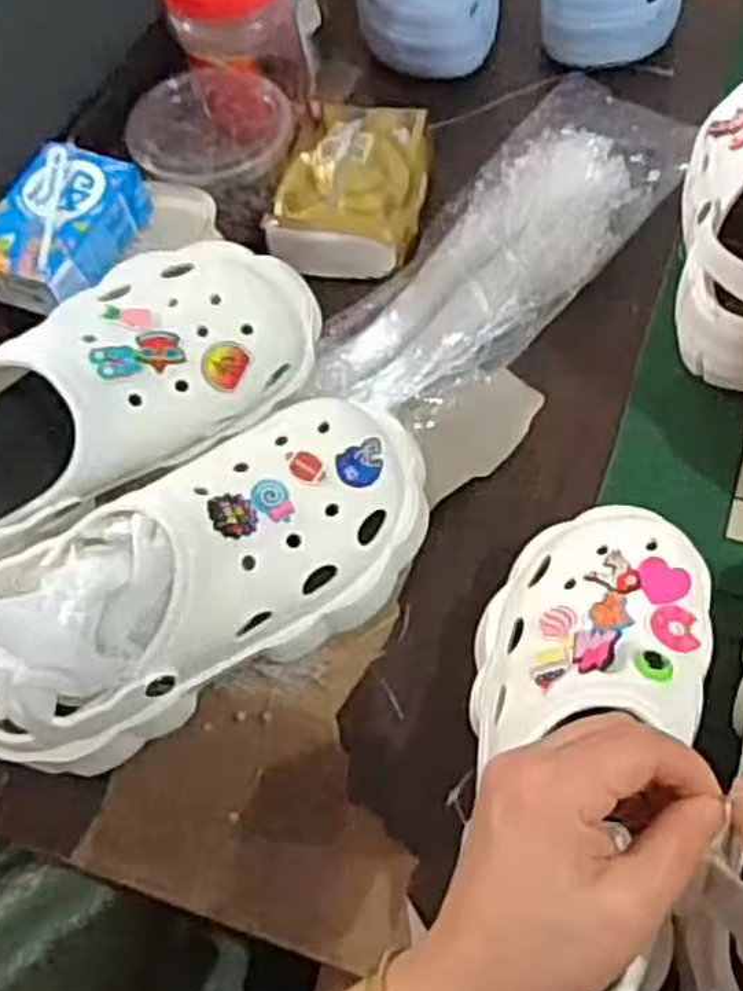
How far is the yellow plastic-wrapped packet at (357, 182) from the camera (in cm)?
68.4
